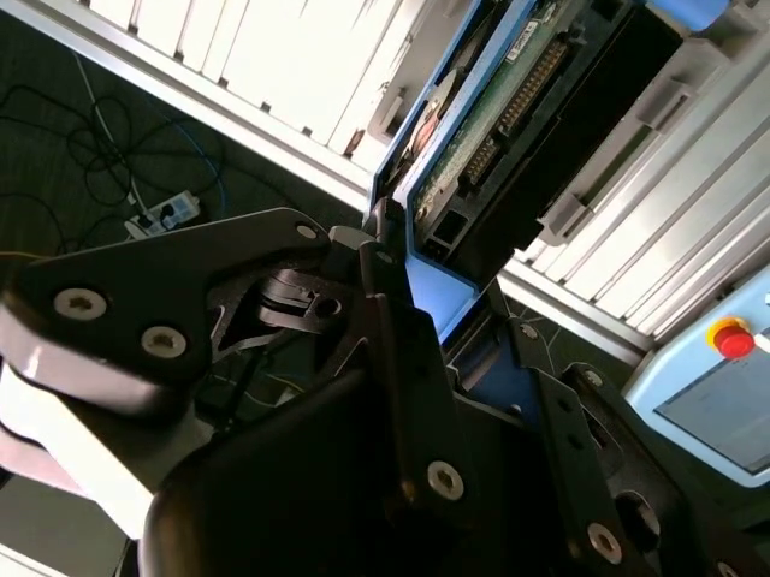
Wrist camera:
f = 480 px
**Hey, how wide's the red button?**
approx. 3.0 cm

